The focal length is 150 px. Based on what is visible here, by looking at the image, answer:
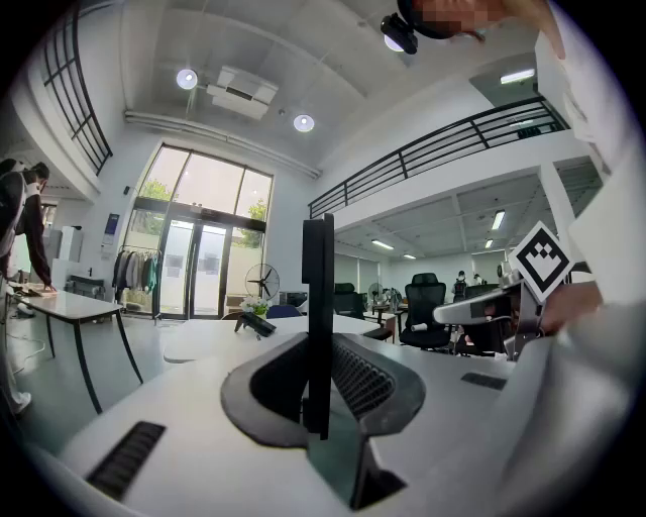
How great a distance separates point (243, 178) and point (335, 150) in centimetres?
288.7

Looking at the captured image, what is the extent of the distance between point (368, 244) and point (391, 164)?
2.929 m

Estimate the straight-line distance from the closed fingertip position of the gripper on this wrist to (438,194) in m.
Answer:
2.617

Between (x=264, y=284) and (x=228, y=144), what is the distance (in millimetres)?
4140

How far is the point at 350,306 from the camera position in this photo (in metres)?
2.026

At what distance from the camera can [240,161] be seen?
3.793m

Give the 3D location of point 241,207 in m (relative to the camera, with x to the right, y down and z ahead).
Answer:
(-2.177, -1.404, 3.832)

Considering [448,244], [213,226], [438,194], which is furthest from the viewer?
[448,244]

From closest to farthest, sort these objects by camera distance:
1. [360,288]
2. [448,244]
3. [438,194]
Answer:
[438,194] < [448,244] < [360,288]

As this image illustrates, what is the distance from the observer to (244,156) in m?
3.726

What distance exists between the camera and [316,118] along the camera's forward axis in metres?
3.481

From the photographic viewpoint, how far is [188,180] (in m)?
2.979

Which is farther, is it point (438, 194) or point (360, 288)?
point (360, 288)

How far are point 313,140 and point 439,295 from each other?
515.4 cm

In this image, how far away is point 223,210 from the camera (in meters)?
3.525

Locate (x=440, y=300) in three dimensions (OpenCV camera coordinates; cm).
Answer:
(143.0, 50.4, 151.0)

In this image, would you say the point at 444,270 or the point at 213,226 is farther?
the point at 444,270

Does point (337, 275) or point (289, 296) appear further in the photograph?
point (337, 275)

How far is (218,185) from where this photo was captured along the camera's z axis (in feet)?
11.471

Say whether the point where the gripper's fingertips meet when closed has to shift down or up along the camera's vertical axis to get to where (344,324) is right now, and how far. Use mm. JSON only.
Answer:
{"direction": "down", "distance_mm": 405}

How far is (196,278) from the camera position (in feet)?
9.713

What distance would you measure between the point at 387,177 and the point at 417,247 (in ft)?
10.969

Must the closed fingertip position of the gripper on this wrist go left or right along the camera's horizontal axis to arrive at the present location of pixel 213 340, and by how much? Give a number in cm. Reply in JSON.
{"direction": "left", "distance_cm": 49.3}

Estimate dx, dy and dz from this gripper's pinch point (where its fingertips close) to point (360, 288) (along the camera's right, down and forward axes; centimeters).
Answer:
(156.1, 112.3, 566.0)

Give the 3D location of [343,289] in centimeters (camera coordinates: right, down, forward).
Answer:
(32.7, 44.1, 211.5)

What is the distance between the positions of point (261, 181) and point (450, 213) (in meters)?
5.040

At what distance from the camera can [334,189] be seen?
3884 mm
